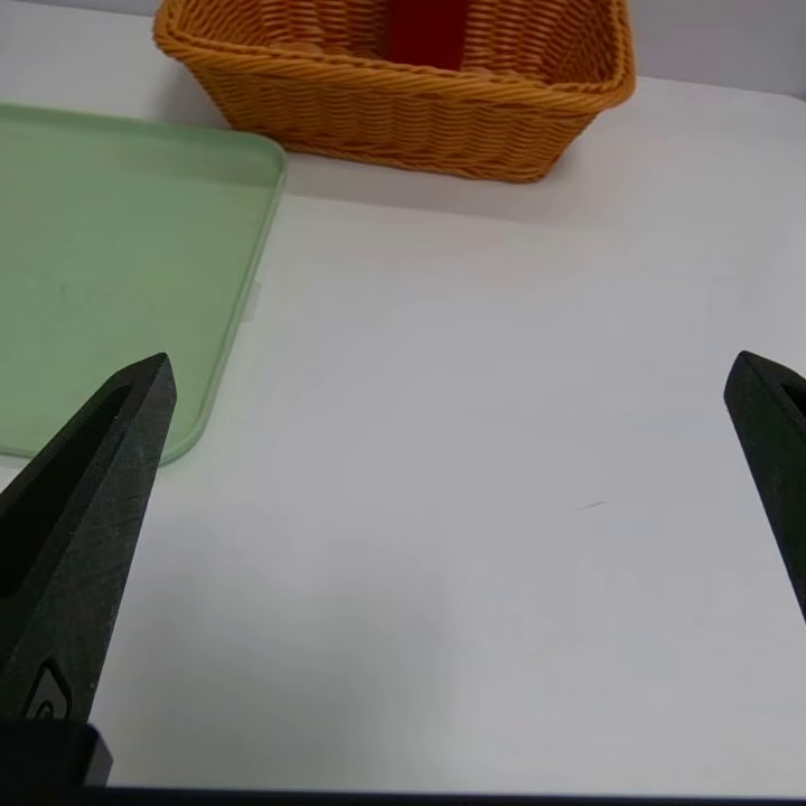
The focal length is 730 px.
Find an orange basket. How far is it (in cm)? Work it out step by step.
Location: (481, 121)
Opposite edges: (206, 91), (631, 91)
Apparent size = 631 - 206 = 425 px
True size ≈ 26.0 cm
Depth = focal length × true size / apparent size = 730 × 26.0 / 425 = 44.7 cm
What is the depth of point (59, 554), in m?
0.078
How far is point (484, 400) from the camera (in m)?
0.391
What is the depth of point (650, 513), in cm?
35.6
